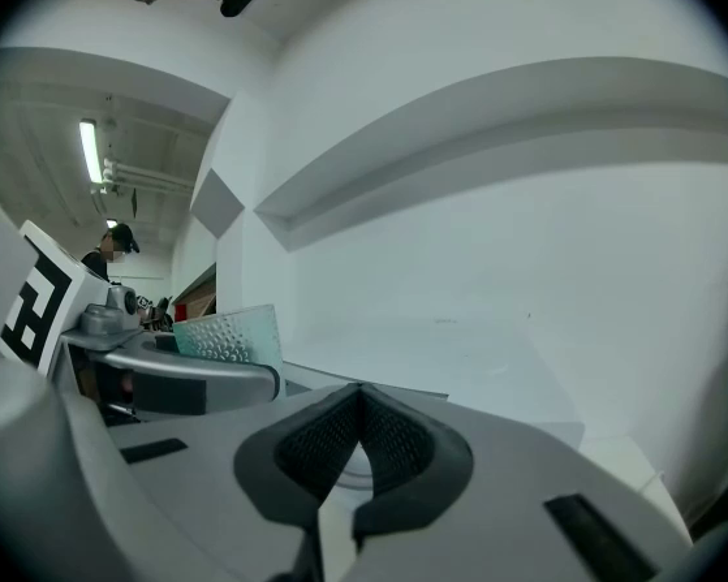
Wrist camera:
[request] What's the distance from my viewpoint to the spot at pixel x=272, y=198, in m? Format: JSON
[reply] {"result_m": 0.602}
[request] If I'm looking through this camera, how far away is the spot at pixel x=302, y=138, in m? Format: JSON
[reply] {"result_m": 0.475}
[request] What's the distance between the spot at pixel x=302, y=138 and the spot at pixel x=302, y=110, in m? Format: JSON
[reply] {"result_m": 0.145}
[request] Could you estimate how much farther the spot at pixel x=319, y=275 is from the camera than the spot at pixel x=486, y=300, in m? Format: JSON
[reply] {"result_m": 0.287}
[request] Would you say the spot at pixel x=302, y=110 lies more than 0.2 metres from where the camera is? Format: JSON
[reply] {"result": true}
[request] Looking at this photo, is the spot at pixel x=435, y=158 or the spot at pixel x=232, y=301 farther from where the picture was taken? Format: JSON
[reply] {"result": "spot at pixel x=232, y=301"}
